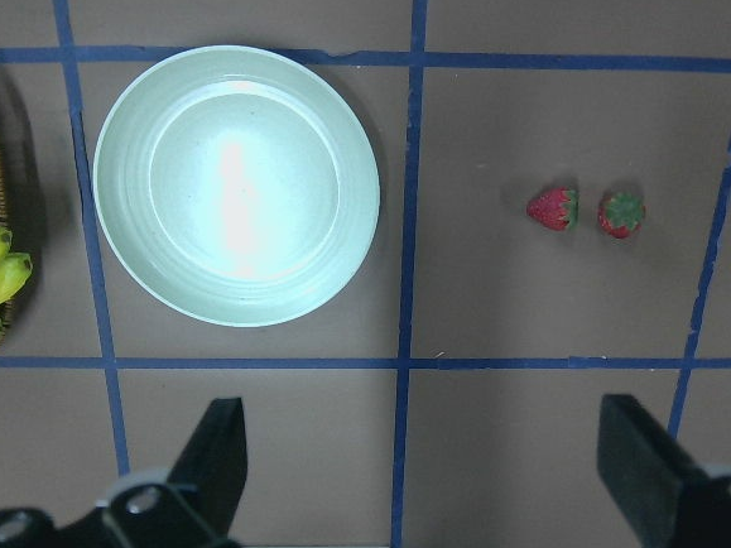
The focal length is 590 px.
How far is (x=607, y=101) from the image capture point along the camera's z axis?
0.417 metres

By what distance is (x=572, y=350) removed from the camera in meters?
0.486

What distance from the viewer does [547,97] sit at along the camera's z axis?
0.416 metres

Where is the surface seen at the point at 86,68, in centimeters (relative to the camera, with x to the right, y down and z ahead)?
(-19.1, -14.0, 40.6)

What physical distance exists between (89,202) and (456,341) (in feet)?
0.985

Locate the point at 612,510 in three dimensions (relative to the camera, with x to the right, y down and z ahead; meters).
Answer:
(0.229, 0.219, 0.543)

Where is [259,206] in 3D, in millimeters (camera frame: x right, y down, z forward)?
(-78, -50, 434)

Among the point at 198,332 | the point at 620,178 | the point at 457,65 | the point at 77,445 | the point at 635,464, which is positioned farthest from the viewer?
the point at 77,445

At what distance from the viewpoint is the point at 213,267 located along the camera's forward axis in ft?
1.471

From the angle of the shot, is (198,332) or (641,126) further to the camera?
(198,332)

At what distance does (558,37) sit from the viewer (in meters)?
0.402

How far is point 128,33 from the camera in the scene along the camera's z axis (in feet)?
1.306

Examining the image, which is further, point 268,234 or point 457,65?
point 268,234

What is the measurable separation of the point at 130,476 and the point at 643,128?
1.627ft

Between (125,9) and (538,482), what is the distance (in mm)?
501

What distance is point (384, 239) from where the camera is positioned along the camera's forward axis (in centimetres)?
45.0

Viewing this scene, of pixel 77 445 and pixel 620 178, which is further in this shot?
pixel 77 445

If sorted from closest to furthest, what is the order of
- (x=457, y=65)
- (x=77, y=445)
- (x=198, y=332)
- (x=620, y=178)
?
(x=457, y=65)
(x=620, y=178)
(x=198, y=332)
(x=77, y=445)

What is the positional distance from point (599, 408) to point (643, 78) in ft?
0.888

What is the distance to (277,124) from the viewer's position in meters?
0.414

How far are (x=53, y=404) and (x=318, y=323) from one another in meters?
0.233

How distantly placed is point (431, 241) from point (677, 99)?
204mm

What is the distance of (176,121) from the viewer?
0.411 m
